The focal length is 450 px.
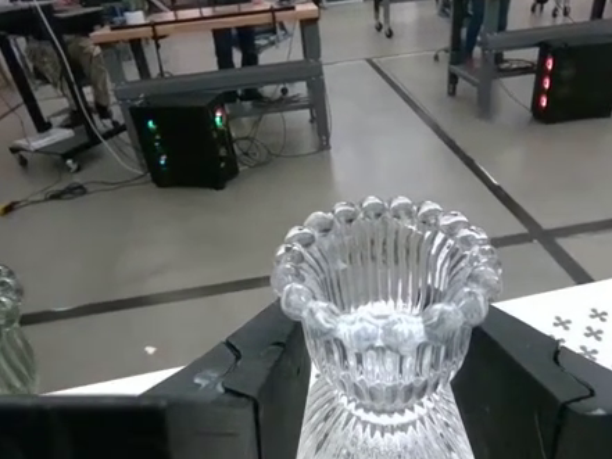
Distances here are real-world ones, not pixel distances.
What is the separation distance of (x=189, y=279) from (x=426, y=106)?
2165 mm

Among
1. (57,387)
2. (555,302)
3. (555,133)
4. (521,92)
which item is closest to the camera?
(555,302)

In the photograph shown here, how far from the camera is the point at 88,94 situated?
3.049 m

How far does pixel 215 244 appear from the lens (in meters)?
2.102

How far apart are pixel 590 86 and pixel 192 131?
2284 mm

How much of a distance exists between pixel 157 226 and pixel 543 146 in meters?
2.146

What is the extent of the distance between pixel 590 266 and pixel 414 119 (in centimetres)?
172.4

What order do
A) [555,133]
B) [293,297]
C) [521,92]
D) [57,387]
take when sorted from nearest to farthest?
1. [293,297]
2. [57,387]
3. [555,133]
4. [521,92]

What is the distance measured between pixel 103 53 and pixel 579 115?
2.750m

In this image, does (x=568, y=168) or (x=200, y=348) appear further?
(x=568, y=168)

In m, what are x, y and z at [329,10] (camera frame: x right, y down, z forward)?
(0.315, -2.856, 5.869)

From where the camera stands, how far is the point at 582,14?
10.403 feet

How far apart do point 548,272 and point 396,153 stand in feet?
4.129

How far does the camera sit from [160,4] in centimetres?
259.5

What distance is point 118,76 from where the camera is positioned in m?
2.543

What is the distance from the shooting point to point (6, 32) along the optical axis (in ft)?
8.700

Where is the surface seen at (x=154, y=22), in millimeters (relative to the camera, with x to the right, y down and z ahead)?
(-779, -1071, 2388)

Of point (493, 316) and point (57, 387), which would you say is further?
point (57, 387)

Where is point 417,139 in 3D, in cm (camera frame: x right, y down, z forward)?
(69.6, -56.3, 277.6)

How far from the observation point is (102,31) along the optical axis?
2.378 metres

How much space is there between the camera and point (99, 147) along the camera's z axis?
321.7 cm

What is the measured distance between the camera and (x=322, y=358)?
8.2cm

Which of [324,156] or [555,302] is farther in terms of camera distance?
[324,156]
